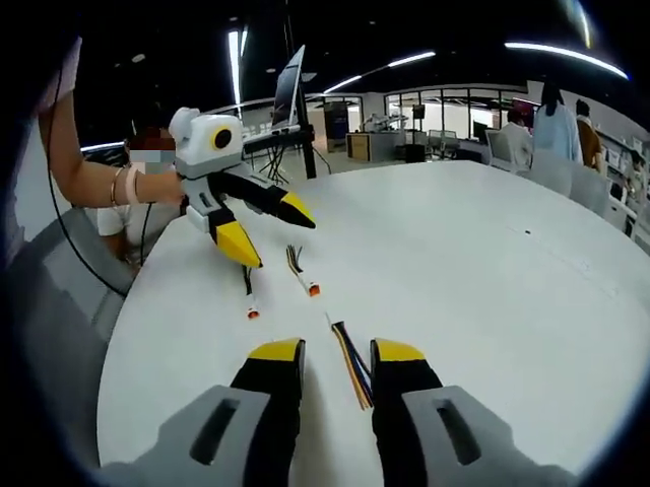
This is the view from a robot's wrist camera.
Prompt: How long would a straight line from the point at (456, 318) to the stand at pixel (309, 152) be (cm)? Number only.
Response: 69.5

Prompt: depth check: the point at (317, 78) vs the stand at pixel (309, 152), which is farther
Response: point at (317, 78)

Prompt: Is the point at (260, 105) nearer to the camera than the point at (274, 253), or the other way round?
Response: point at (274, 253)

